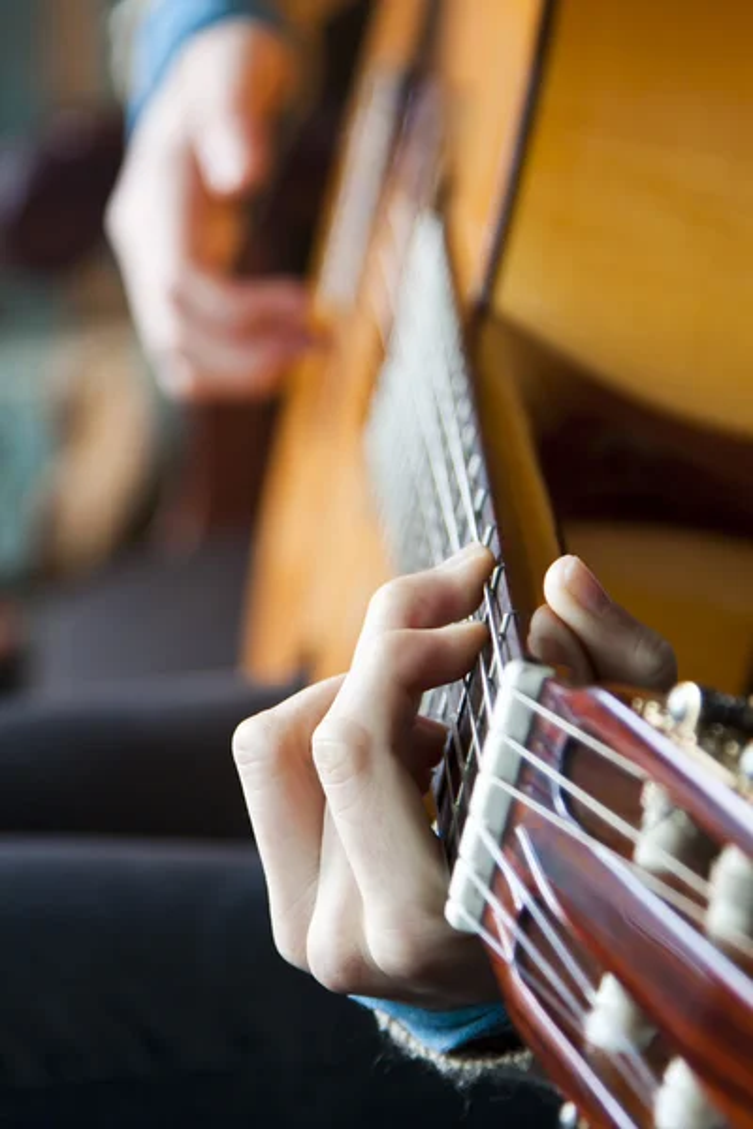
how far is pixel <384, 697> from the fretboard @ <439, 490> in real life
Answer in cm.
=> approx 10.8 cm
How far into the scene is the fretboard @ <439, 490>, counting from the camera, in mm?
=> Somewhere near 511 mm.
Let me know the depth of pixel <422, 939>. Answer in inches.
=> The camera is 16.1 in from pixel <422, 939>.
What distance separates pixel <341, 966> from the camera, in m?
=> Around 0.431 m.
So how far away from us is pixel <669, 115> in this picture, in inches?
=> Looks like 21.7 in.
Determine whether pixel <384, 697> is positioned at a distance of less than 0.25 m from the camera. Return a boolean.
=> false
